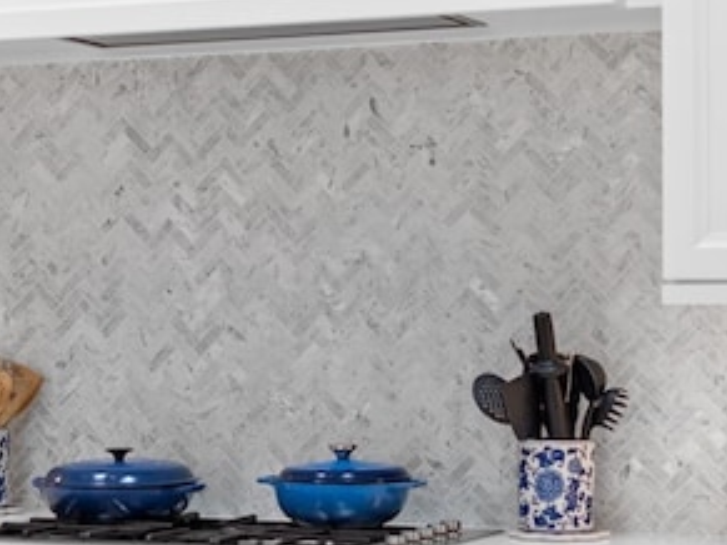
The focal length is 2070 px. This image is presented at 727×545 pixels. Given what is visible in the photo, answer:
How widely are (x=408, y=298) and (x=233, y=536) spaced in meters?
0.65

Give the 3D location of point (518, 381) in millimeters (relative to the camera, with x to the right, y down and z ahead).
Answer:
(271, 191, 3661)

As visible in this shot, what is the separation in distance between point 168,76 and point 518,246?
795 mm

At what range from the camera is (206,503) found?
406 cm

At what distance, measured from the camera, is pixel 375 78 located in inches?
157

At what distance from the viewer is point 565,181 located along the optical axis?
3874mm

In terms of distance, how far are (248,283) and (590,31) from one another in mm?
820

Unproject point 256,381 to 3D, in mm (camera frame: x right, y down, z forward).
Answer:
(-210, 212, 4045)

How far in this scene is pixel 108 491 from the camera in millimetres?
3731

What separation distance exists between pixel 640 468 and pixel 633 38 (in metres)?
0.79

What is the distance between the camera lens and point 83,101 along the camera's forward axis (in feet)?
13.8

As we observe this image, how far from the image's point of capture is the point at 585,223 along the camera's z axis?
3.86 meters

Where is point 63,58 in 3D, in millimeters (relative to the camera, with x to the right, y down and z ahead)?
(-603, -430, 4158)

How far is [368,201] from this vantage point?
3.98 m

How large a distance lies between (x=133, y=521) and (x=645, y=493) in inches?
36.9

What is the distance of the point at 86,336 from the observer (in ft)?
13.7

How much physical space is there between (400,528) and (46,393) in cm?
91

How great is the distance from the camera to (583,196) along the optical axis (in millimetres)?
3863
